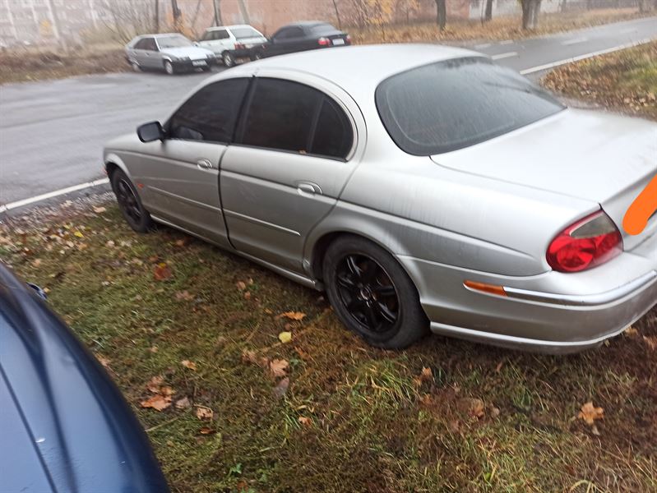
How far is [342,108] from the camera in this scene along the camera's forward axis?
9.59ft

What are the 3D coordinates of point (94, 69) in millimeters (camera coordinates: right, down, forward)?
(-7600, -5767, 17125)

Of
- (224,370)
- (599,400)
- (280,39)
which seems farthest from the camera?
(280,39)

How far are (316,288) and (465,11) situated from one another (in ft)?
62.5

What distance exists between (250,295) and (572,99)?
7.84 metres

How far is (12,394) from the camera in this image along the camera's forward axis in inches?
64.9

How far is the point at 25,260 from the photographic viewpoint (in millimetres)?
4652

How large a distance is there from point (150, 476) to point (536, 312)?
1.63 meters

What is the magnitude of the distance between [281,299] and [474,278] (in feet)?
5.44

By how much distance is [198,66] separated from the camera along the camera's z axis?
15883 millimetres

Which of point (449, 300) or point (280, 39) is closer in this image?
point (449, 300)

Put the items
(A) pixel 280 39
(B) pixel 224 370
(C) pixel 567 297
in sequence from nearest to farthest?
(C) pixel 567 297
(B) pixel 224 370
(A) pixel 280 39

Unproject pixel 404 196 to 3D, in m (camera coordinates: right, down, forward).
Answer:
(0.37, -0.24, 2.55)

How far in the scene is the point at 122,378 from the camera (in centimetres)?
308

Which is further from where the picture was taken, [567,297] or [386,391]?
[386,391]

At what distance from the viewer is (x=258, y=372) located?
118 inches

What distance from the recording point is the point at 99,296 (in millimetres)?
3955

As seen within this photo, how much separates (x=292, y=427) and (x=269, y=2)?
17046 millimetres

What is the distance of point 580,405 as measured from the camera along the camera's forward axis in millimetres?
2543

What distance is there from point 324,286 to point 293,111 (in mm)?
1097

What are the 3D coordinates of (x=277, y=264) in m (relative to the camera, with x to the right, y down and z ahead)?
(-0.34, 0.12, 3.53)

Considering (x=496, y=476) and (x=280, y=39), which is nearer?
(x=496, y=476)

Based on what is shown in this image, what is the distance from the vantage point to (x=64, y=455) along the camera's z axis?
4.94 ft
